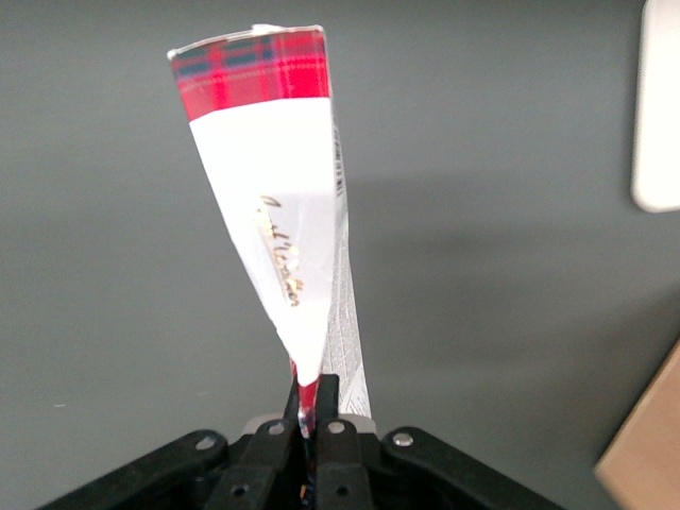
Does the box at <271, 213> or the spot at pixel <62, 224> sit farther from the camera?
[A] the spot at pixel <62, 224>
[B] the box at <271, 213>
A

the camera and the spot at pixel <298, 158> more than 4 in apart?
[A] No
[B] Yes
B

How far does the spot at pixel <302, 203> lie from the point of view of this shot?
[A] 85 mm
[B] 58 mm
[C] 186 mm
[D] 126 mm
D

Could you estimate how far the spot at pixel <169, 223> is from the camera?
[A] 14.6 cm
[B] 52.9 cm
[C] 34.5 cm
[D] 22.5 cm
B

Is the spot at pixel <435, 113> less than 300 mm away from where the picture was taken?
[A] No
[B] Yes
A

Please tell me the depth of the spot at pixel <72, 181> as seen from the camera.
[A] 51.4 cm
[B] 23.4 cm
A

